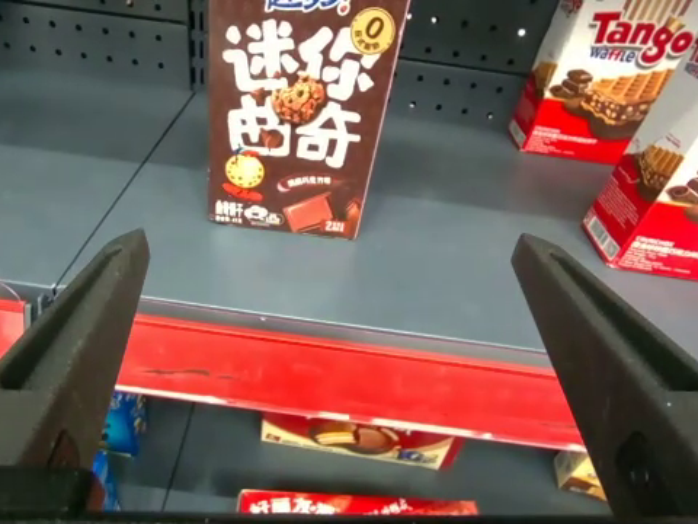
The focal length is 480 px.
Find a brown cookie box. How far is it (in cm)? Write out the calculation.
Position in the image: (300, 115)
Opposite edges: (210, 118), (382, 119)
Size in pixels = √((382 - 210)² + (119 - 118)²) = 172 px
True size ≈ 8.1 cm
Depth = focal length · true size / size in pixels = 480 · 8.1 / 172 = 22.6 cm
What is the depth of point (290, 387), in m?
0.212
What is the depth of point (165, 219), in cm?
25.9
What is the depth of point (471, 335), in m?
0.209
